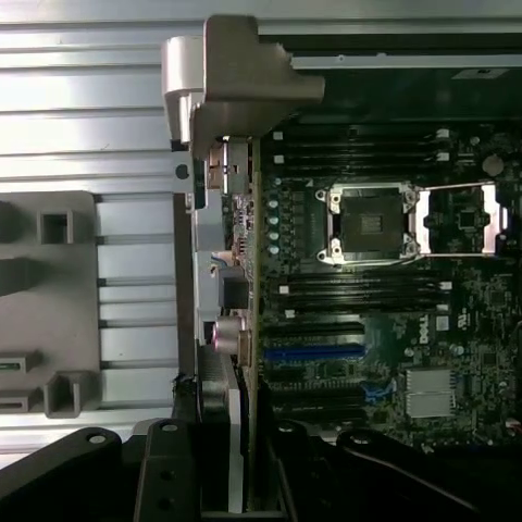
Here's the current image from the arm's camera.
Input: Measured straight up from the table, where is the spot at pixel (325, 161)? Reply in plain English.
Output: It's 16 millimetres up.
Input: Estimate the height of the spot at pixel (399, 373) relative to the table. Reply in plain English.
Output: It's 16 millimetres up.
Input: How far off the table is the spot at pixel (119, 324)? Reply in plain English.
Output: It's 0 millimetres up.
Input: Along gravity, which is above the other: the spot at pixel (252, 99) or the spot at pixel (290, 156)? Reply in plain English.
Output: The spot at pixel (252, 99) is higher.
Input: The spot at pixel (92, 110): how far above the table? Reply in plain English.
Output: It's 0 millimetres up.
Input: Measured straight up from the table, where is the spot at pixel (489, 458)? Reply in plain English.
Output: It's 18 millimetres up.
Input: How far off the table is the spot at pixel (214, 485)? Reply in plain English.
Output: It's 291 millimetres up.
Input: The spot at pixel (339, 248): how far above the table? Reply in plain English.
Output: Its height is 19 millimetres.
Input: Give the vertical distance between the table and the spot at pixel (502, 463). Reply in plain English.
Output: Its height is 26 millimetres.
